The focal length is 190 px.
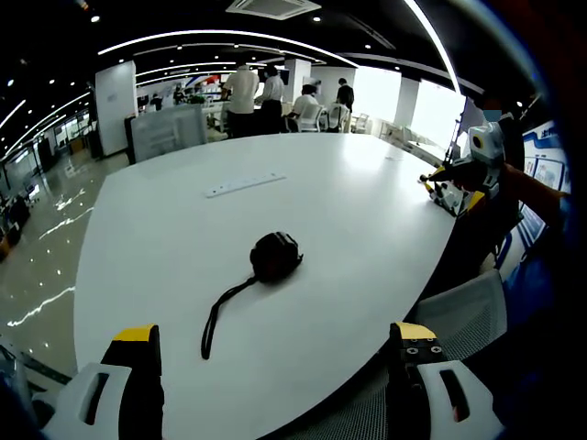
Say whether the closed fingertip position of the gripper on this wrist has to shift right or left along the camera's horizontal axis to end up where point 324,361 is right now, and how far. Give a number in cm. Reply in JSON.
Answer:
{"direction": "right", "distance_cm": 5.9}

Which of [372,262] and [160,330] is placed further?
[372,262]

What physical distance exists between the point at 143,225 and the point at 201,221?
175 millimetres

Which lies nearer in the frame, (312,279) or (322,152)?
(312,279)

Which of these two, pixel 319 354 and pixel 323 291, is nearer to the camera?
pixel 319 354

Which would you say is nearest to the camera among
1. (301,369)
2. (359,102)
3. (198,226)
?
(301,369)

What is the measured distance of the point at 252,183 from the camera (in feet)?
2.014

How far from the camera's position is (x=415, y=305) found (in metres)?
0.322

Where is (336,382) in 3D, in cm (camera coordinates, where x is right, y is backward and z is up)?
(7.9, -21.6, -22.2)

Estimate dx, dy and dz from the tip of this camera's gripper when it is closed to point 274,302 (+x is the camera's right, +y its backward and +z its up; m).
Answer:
(-0.017, -0.202, -0.062)

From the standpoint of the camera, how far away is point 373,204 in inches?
22.77

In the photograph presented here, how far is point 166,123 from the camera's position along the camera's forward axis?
0.847 meters

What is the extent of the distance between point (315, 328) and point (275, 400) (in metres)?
0.134

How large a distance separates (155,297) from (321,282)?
31.7cm

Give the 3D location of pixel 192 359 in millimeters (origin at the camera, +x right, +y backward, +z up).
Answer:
(-137, -226, -194)

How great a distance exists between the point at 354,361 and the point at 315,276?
17.7 cm

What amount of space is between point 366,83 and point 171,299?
5.297 m

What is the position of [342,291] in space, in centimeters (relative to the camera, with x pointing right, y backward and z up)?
(11.2, -34.1, -11.0)

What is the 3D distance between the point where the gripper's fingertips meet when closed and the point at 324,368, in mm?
197

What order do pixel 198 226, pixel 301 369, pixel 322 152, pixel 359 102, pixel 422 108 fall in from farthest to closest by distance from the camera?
pixel 359 102 → pixel 422 108 → pixel 322 152 → pixel 198 226 → pixel 301 369

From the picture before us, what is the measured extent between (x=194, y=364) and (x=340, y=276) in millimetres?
306

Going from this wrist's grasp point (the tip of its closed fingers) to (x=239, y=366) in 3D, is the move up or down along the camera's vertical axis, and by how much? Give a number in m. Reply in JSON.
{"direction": "down", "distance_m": 0.137}

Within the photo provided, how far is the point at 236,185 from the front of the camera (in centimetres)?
60.2

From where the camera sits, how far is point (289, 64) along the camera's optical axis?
384.0 centimetres

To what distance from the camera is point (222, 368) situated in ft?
0.740

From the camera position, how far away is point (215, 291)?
1.058 ft

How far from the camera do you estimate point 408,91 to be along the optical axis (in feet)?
8.734
